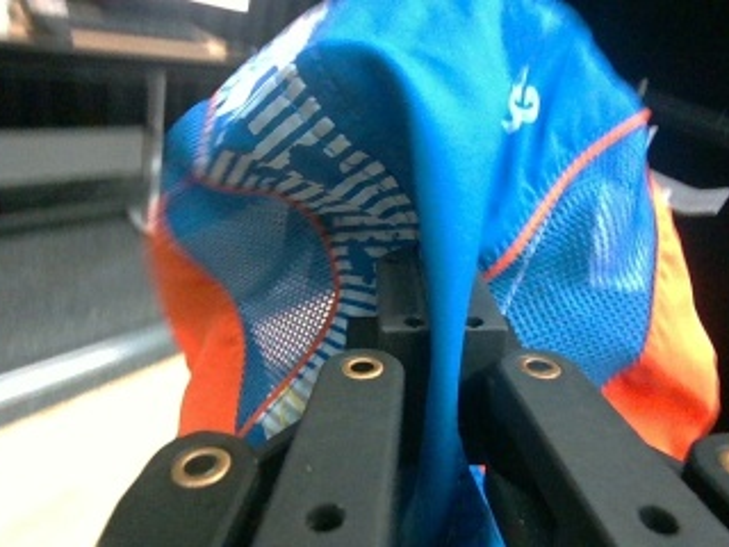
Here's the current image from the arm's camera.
Query: Judge whether the point at [99, 313] lies more than 300cm away from the camera.
Result: no
Query: Compare the depth of the cloth near [440, 229] and the point at [561, 399]; which is closer to the camera?
Result: point at [561, 399]
Query: Give the depth of the point at [74, 345] relative to the camera. Answer in cm. Digits only.
Result: 134.2
